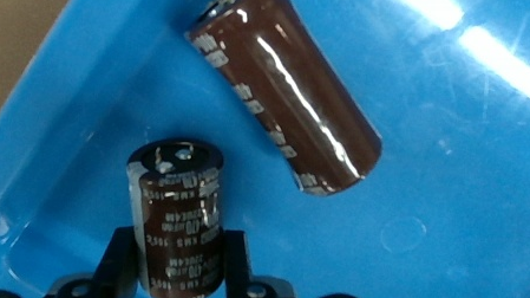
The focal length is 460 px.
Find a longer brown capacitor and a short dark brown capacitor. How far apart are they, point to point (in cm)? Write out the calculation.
Longer brown capacitor: pixel (287, 86), depth: about 12.0 cm
Short dark brown capacitor: pixel (178, 201), depth: about 13.2 cm
Offset in the image plane: about 4.4 cm
Depth offset = 13.2 - 12.0 = 1.2 cm
Distance = sqrt(offset in the image plane^2 + depth offset^2) = sqrt(4.4^2 + 1.2^2) = 4.6 cm
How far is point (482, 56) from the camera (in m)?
0.142
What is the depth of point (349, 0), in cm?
13.8
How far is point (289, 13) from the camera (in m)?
0.118
